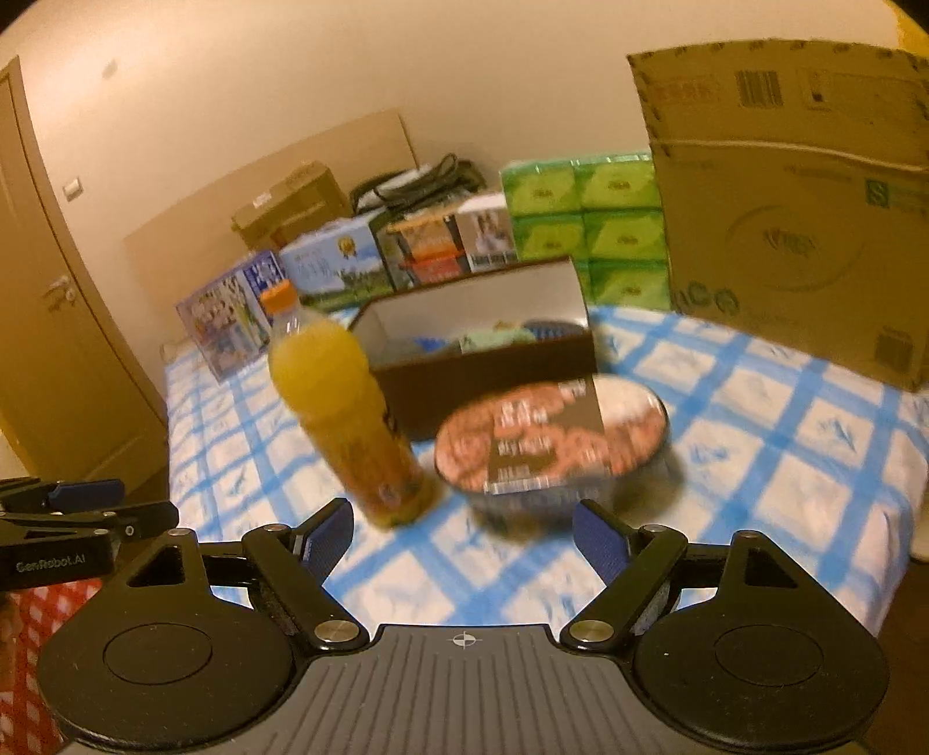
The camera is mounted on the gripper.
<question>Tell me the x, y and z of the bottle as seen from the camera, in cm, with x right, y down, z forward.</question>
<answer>(-12.4, -2.9, 35.1)</answer>
